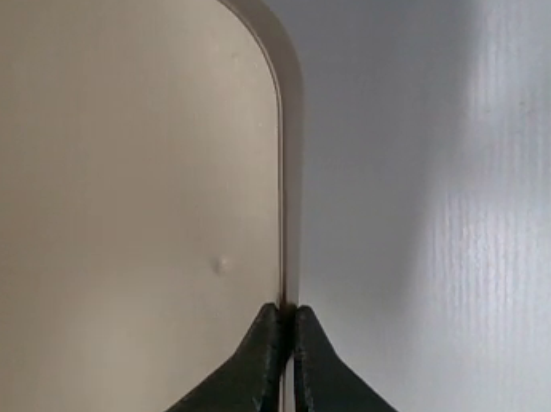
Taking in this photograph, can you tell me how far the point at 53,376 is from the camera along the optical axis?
0.198m

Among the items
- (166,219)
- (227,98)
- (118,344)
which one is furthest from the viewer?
(118,344)

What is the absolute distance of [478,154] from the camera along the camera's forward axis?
23.2cm

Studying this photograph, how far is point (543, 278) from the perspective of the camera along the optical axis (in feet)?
0.762

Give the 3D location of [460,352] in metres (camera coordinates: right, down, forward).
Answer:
(0.077, 0.061, 0.254)

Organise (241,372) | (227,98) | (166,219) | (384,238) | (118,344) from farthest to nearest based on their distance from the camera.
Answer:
(384,238), (118,344), (166,219), (227,98), (241,372)

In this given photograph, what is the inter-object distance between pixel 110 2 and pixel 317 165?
0.453ft

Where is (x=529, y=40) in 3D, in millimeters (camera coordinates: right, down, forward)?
(88, -57, 215)

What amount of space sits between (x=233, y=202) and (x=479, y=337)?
150mm

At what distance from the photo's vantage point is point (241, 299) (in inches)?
6.15

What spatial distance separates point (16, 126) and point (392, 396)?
19.2 centimetres

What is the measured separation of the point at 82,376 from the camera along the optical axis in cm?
19.4

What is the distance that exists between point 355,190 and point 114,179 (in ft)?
0.403

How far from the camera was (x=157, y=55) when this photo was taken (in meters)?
0.135

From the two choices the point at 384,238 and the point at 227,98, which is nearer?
the point at 227,98

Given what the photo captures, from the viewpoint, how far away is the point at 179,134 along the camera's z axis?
0.142 metres

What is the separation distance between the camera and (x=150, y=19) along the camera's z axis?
0.436ft

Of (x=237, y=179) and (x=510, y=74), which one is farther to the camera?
(x=510, y=74)

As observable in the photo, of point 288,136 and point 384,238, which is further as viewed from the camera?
point 384,238

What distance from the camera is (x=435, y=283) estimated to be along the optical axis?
0.825 ft

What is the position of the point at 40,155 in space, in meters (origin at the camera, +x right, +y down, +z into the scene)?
(-0.061, -0.013, 0.167)

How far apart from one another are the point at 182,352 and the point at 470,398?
14.3 cm

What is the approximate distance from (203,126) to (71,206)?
0.052 meters
